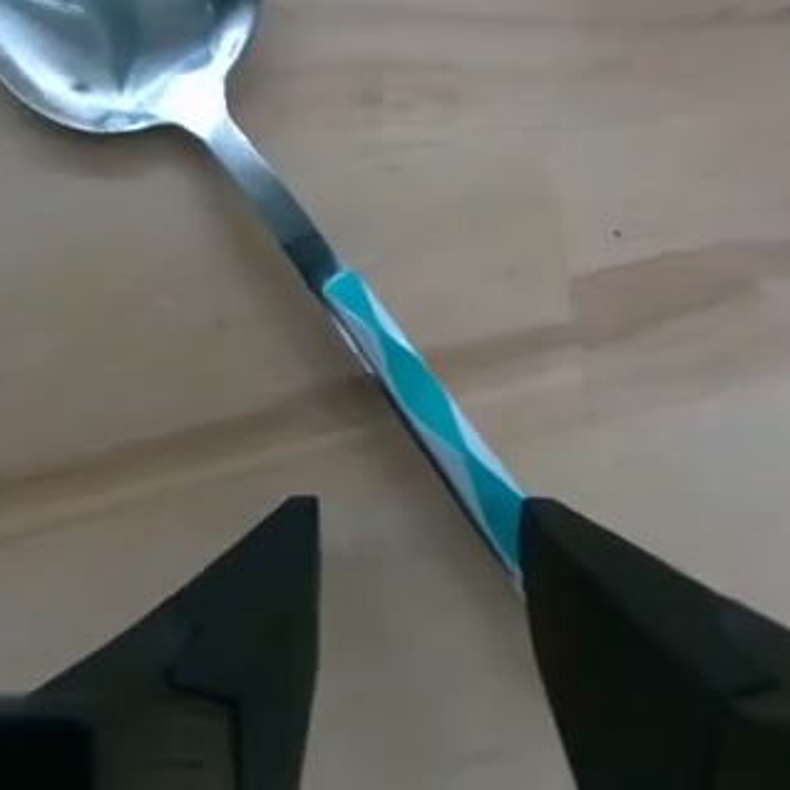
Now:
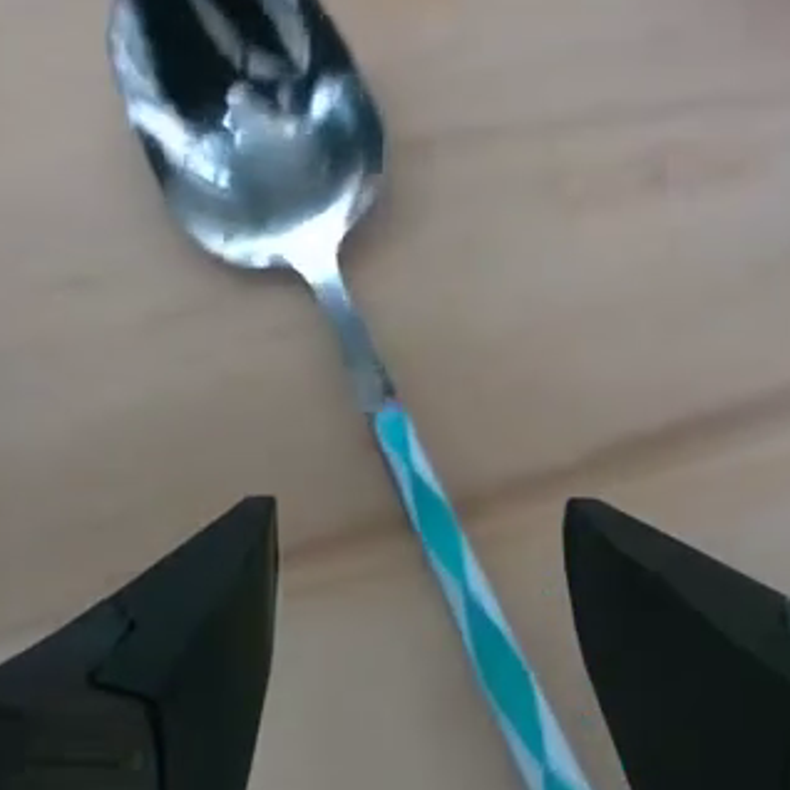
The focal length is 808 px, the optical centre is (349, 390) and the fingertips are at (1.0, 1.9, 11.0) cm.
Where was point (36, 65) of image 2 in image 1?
out of view
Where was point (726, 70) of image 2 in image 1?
out of view
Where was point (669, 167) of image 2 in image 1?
[393, 82]
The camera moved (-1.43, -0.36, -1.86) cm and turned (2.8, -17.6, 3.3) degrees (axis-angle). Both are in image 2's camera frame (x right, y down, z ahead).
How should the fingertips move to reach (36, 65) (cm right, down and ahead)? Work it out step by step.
In image 1: out of view, so can't triangulate
Estimated depth ≈ 13.2 cm
Right of the camera = (x − centre x) × depth ÷ focal length = (36 − 349) × 13.2 ÷ 808 = -5.1 cm
Down from the camera = (y − centre y) × depth ÷ focal length = (65 − 390) × 13.2 ÷ 808 = -5.3 cm
Offset = (right, down, depth) − fingertips = (-5.1, -5.3, 13.2) − (1.0, 1.9, 11.0) = (-6.1, -7.2, 2.2) cm
Between the fingers? no
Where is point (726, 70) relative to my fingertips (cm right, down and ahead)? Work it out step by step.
In image 1: out of view, so can't triangulate
Estimated depth ≈ 12.4 cm
Right of the camera = (x − centre x) × depth ÷ focal length = (726 − 349) × 12.4 ÷ 808 = 5.8 cm
Down from the camera = (y − centre y) × depth ÷ focal length = (70 − 390) × 12.4 ÷ 808 = -4.9 cm
Offset = (right, down, depth) − fingertips = (5.8, -4.9, 12.4) − (1.0, 1.9, 11.0) = (4.8, -6.8, 1.4) cm
Between the fingers? no
